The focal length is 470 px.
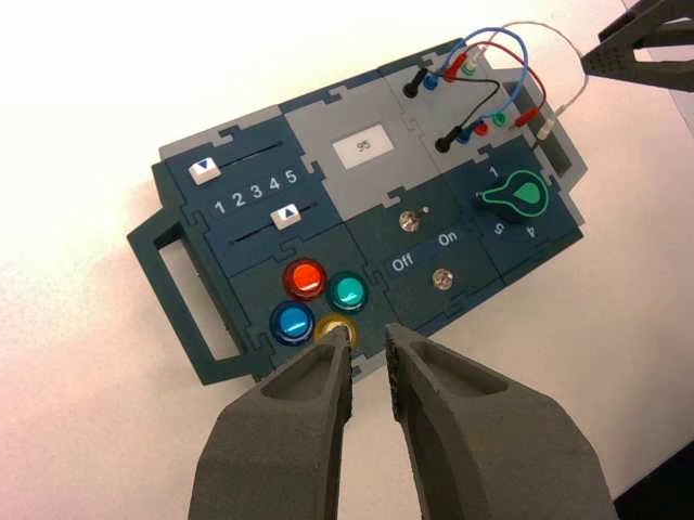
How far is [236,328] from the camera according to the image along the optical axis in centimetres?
33.3

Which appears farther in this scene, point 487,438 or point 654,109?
point 654,109

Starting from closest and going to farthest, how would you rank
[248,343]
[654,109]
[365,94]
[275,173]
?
[248,343] → [275,173] → [365,94] → [654,109]

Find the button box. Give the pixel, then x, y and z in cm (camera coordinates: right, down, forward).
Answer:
[372, 202], at (2.0, -4.7, 38.3)

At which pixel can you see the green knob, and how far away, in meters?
[514,195], 0.399 meters

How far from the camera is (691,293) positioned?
56.5cm

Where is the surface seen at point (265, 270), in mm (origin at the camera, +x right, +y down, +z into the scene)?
(-60, 8, 346)

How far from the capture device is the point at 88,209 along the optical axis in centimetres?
39.3

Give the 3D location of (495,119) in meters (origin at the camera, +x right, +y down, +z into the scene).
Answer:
(0.135, -0.129, 0.434)

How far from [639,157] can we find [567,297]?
22.6cm

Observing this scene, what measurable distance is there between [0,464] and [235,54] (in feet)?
1.322

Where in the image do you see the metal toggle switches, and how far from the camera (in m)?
[442, 280], 0.382 m

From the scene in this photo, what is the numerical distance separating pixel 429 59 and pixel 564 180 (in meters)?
0.169

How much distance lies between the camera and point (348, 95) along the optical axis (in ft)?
1.314

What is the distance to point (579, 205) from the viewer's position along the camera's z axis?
545mm

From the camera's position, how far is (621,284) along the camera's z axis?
1.763 ft

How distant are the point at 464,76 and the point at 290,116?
6.88 inches

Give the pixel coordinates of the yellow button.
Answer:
(335, 322)

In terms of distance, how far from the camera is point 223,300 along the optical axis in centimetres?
33.2

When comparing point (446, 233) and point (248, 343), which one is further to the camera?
point (446, 233)

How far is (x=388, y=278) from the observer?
371 millimetres
